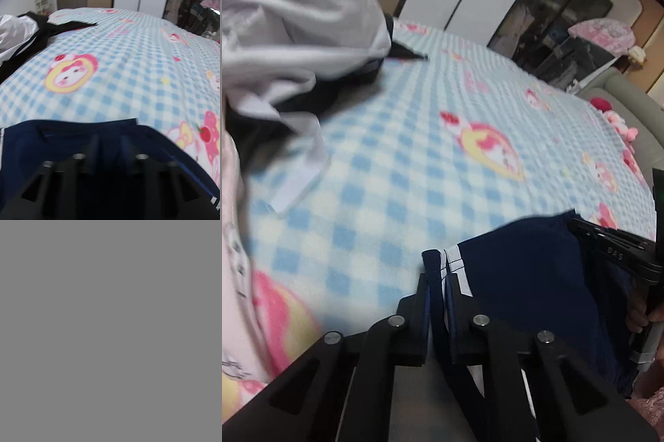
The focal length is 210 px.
the spot at pixel (525, 125) observed depth (cm): 38
nearest pick (the spot at pixel (522, 223), the spot at pixel (369, 176)): spot at pixel (369, 176)
which nearer the spot at pixel (519, 249) vs the spot at pixel (362, 103): spot at pixel (519, 249)
the spot at pixel (392, 72)/the spot at pixel (263, 227) farther from lens: spot at pixel (392, 72)
real distance the spot at pixel (519, 249) to the spot at pixel (369, 176) (cm): 13
